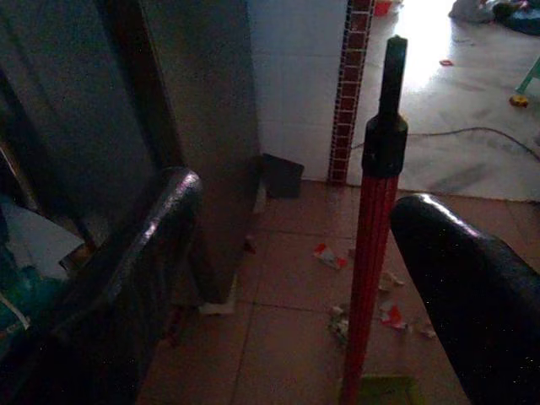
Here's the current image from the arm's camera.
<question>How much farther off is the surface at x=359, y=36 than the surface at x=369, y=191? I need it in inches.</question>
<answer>31.2 inches</answer>
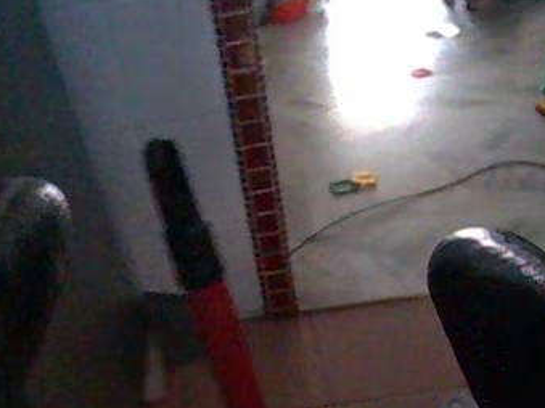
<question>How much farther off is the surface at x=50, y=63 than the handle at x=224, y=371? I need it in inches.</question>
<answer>28.0 inches</answer>
